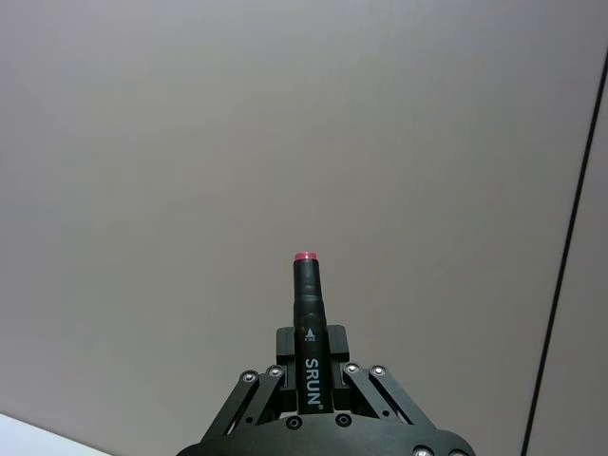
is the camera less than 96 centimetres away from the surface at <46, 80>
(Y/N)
Y
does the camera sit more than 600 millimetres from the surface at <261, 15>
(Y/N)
N
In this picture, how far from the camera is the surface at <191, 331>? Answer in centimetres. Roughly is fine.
around 38 centimetres
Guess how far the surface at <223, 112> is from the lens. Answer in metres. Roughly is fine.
around 0.37 metres
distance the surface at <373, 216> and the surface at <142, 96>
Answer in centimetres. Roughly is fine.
around 27 centimetres
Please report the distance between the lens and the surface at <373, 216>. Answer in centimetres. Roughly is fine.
around 34 centimetres
